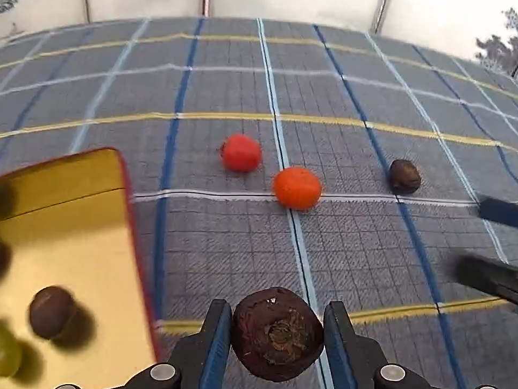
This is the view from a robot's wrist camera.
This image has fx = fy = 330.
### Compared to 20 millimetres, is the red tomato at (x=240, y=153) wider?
yes

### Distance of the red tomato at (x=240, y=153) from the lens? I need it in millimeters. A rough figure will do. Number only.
269

